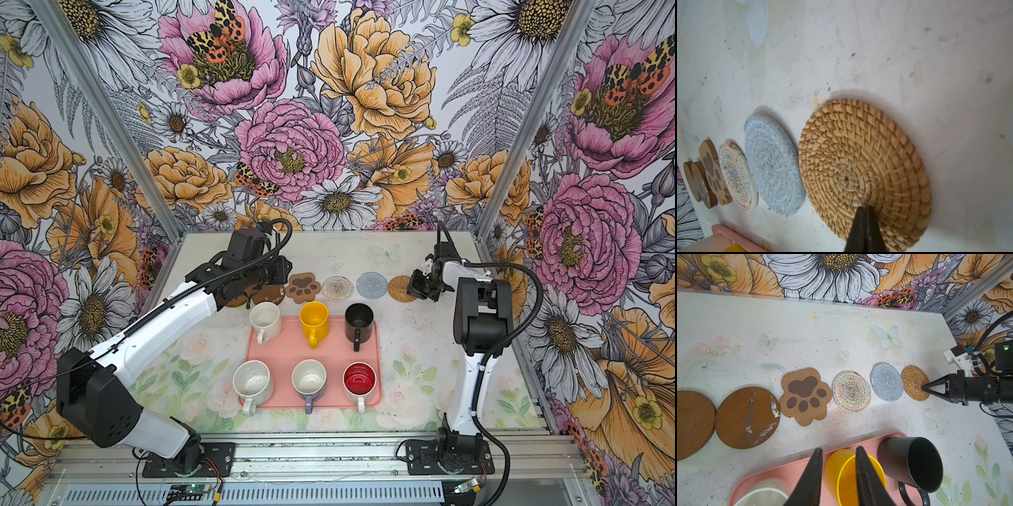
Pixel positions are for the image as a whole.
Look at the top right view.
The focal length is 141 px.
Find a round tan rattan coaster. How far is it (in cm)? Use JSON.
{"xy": [863, 166], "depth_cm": 9.0}
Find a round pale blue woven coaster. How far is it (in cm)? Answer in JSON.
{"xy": [771, 166], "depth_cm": 15.0}
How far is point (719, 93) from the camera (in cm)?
19.7
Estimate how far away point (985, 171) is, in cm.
6.4
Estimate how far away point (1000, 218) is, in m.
0.07
